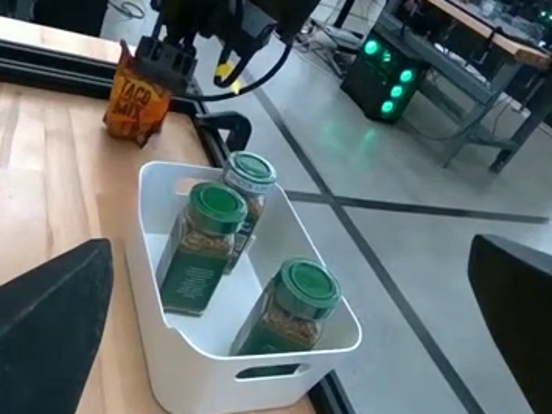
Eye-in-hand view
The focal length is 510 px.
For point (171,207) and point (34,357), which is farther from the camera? The farther one is point (171,207).
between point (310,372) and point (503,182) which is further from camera Point (503,182), it's more distant.
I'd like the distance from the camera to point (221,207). Estimated at 37.2 cm.
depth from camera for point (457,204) Around 298.7 cm.
